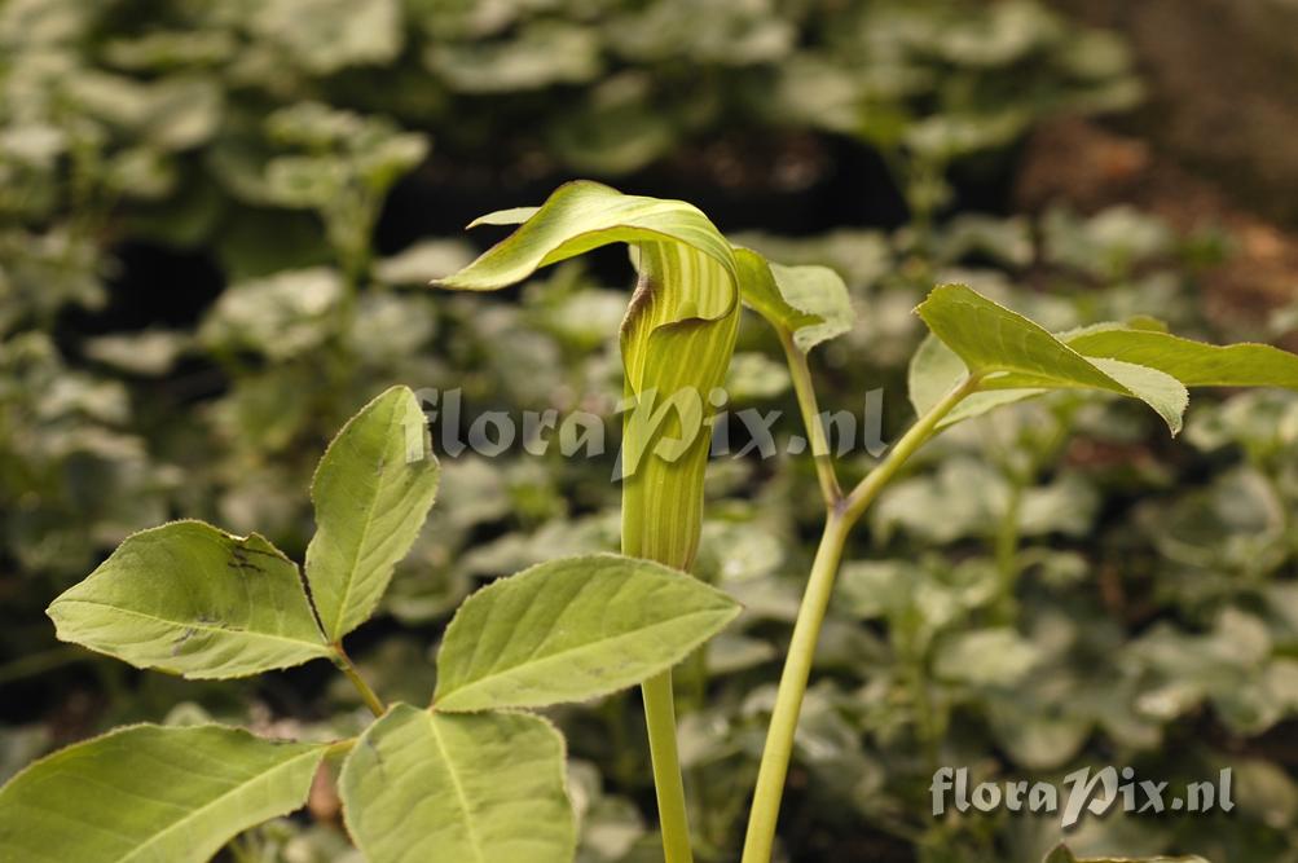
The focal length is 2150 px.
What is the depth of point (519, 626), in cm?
53.9
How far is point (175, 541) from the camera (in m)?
0.56
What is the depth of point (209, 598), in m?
0.56
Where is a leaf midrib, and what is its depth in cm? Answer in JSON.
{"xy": [576, 650], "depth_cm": 52.7}
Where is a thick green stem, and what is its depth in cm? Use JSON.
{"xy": [793, 692], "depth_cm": 58.7}
